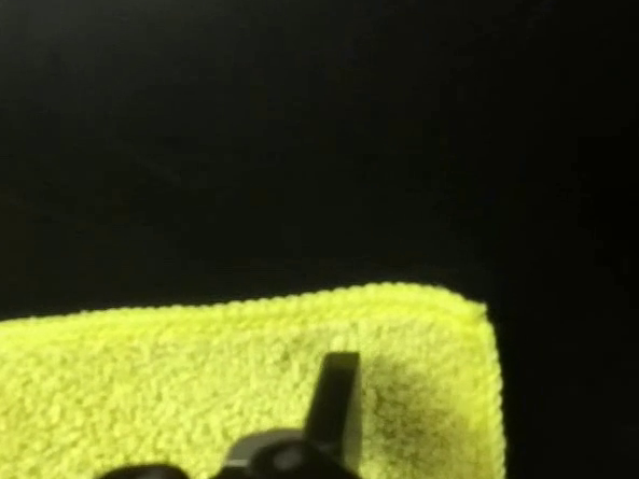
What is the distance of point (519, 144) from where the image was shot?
0.151 m

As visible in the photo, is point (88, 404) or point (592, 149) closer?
point (592, 149)

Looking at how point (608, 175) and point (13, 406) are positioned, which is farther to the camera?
point (13, 406)

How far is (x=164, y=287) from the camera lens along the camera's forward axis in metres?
0.176

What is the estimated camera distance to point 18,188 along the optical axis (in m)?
0.177

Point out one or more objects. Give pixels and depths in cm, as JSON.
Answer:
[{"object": "towel", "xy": [2, 439], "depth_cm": 18.4}]

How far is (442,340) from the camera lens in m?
0.163

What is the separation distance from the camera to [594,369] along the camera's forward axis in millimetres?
159

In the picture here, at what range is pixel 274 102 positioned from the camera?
0.526ft

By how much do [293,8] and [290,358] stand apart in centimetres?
7.1

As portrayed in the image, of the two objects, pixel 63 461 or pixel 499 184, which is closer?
pixel 499 184

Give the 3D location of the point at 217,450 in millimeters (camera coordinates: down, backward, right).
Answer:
(46, -174, -22)

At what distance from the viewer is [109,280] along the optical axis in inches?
7.01

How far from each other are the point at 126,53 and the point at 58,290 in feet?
0.178

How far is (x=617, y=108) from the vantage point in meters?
0.146

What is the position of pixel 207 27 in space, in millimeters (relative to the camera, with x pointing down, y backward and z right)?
(-41, -160, -21)

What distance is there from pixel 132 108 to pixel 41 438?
0.248 feet

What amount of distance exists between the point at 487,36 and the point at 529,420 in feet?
0.264
